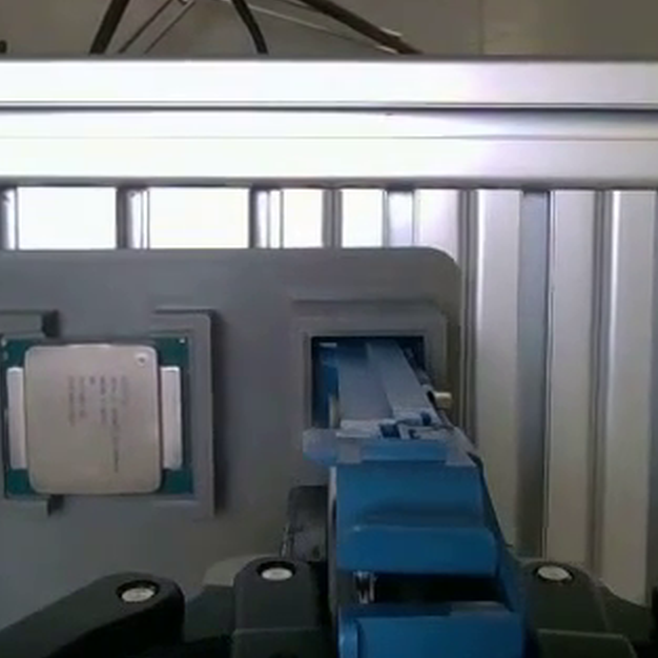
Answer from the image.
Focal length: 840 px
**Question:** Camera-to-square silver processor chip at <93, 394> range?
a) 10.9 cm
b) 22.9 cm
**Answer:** b

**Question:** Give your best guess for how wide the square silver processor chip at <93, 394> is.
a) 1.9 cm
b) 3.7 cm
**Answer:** b

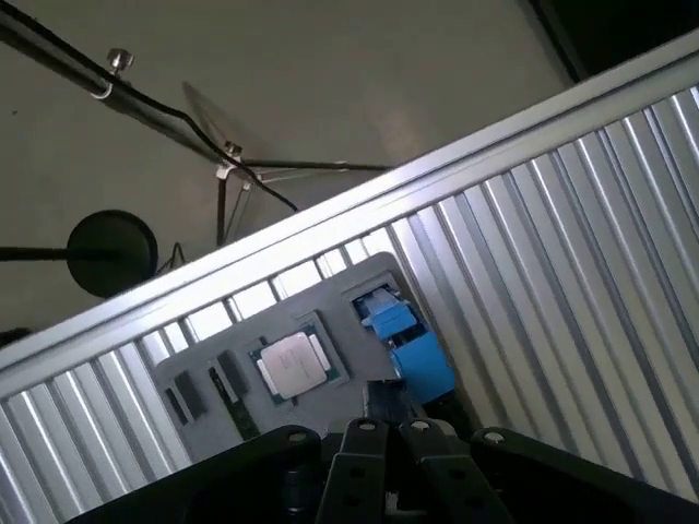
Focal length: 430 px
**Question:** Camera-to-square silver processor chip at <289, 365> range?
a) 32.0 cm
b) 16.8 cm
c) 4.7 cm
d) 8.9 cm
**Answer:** a

